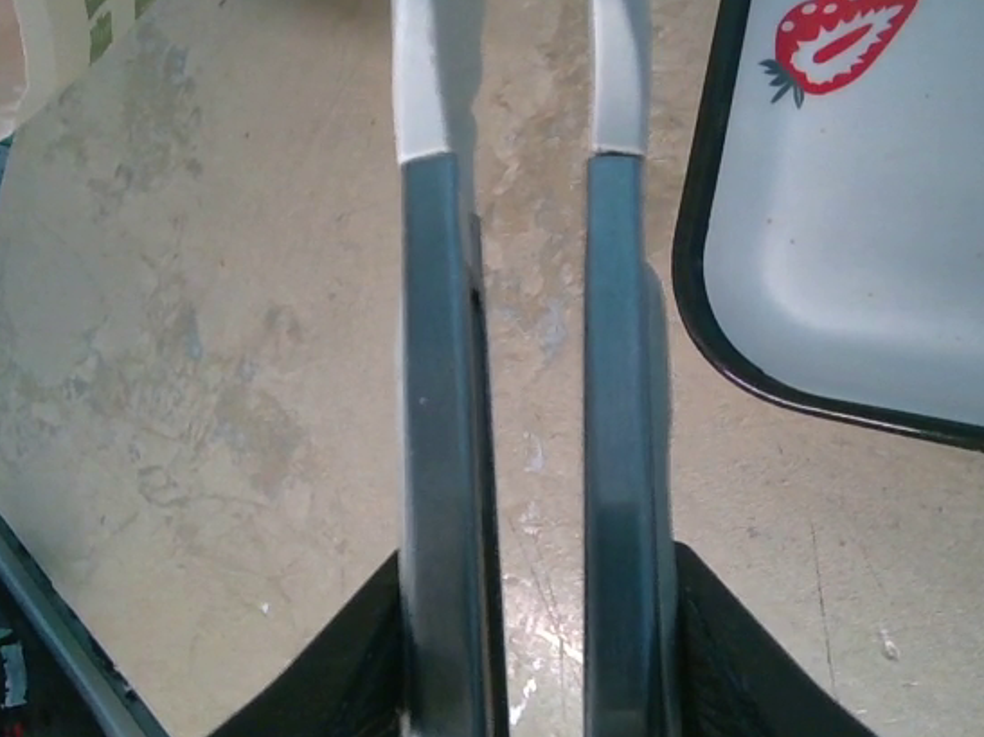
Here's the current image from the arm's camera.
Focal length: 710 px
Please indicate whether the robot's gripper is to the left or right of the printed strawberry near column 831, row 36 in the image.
left
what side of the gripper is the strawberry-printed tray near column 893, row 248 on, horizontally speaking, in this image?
right
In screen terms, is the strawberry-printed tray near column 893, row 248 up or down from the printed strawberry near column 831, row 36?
down
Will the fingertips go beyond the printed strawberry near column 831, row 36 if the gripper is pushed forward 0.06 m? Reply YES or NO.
NO
